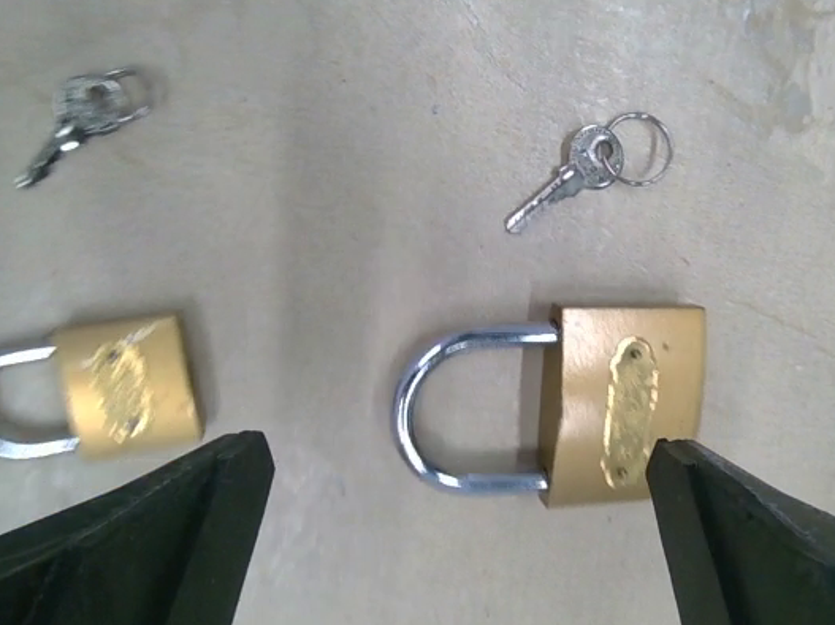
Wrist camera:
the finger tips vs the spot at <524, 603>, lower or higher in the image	Higher.
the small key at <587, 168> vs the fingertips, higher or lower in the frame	Higher.
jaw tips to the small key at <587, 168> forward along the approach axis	10.0 centimetres.
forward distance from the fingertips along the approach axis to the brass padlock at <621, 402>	4.9 centimetres.
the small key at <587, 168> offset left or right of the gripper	Right 3.6 centimetres.
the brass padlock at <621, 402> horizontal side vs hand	Right.
